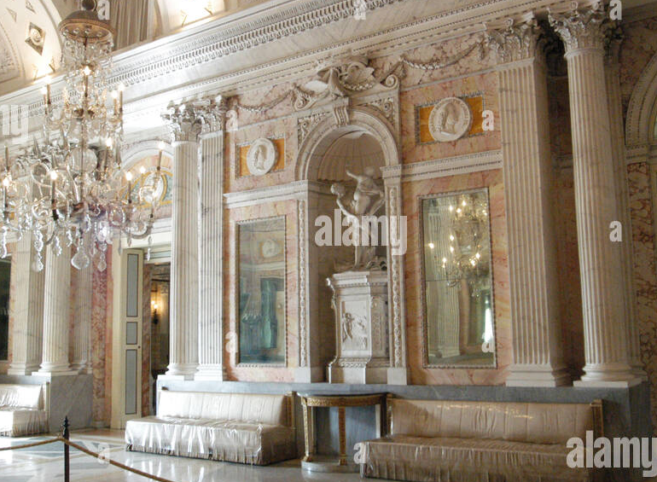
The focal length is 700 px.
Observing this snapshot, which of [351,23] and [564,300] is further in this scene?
[351,23]

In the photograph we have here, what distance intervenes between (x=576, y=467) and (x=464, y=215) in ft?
9.42

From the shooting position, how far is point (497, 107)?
7.23 meters

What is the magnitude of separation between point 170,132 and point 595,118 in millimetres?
6208

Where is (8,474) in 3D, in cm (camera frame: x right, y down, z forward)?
(-334, 245, 736)

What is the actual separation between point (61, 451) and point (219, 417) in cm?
222

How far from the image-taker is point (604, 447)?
5896 millimetres

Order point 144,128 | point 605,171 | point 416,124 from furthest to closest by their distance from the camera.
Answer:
1. point 144,128
2. point 416,124
3. point 605,171

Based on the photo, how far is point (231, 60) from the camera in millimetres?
9350

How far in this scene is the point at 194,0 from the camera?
9.75 metres

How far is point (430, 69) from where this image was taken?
306 inches

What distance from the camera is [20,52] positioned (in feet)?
40.0

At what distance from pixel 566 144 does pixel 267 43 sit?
3988 millimetres

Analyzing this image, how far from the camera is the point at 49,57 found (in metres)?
11.7

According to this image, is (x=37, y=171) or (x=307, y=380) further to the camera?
(x=37, y=171)

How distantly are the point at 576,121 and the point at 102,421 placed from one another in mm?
8754

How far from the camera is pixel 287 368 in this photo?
8416mm

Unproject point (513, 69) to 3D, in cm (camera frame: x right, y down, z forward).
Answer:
(188, -174, 710)

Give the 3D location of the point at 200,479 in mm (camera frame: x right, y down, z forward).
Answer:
(-1245, 2342, 6796)

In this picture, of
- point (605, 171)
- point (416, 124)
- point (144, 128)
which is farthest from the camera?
point (144, 128)

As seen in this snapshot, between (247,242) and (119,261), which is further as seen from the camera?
(119,261)

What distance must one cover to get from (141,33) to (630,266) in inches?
316

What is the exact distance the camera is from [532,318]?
21.8 ft
